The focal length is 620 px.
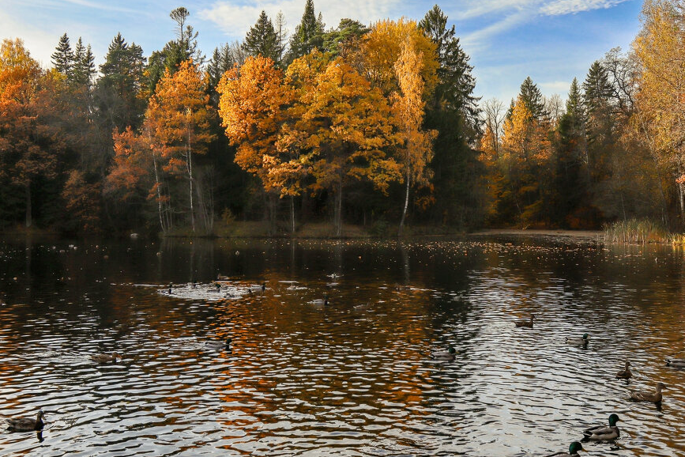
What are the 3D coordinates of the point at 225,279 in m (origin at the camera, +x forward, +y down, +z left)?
(35.42, 2.91, 6.73)

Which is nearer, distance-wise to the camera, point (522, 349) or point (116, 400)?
point (116, 400)

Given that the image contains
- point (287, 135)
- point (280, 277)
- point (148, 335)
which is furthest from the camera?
point (287, 135)

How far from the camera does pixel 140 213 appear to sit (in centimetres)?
7702

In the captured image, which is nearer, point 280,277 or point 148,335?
point 148,335

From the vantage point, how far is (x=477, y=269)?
4136cm

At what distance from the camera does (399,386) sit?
15616mm

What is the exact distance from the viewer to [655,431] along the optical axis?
12.9 meters

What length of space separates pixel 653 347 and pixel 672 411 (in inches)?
235

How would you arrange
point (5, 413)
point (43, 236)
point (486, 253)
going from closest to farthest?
point (5, 413)
point (486, 253)
point (43, 236)

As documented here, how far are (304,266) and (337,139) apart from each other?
88.9 feet

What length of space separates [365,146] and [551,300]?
3993cm

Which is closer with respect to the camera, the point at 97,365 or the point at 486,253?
the point at 97,365

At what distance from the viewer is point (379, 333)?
2172 centimetres

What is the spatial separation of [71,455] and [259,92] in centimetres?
5780

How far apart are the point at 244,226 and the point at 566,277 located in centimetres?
4437

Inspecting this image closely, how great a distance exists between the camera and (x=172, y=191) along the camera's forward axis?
72552 millimetres

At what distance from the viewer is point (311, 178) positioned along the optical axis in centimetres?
7219

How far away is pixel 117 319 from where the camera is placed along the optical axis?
2395 centimetres

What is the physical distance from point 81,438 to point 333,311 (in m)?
14.3

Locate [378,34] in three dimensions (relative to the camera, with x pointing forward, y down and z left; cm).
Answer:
(7154, -2264, -421)

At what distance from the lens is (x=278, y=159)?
66323mm

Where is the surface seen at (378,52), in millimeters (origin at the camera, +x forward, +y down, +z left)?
(71926, -20613, -4226)
